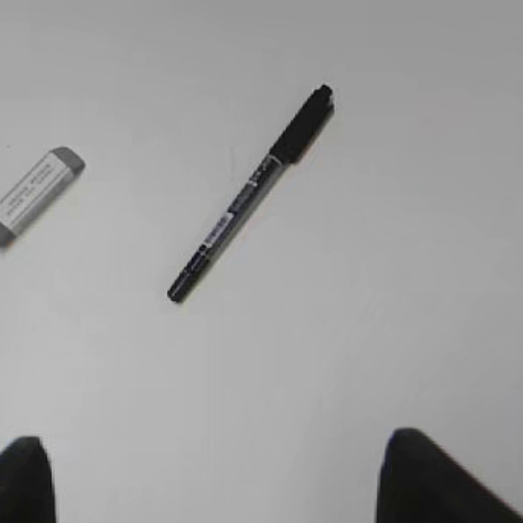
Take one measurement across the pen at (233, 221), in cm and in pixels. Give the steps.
True span ≈ 13.7 cm
Edges: (174, 301), (332, 91)
Span in the image = √((332 - 174)² + (301 - 91)²) = 263 px
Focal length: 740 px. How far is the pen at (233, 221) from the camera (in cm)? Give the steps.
Depth = focal length · true span / span in the image = 740 · 13.7 / 263 = 38.5 cm
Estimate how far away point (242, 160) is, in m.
0.39
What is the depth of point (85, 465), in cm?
36.2
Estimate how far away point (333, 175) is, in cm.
38.9
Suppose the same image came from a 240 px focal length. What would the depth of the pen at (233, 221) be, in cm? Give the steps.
Depth = focal length · true span / span in the image = 240 · 13.7 / 263 = 12.5 cm
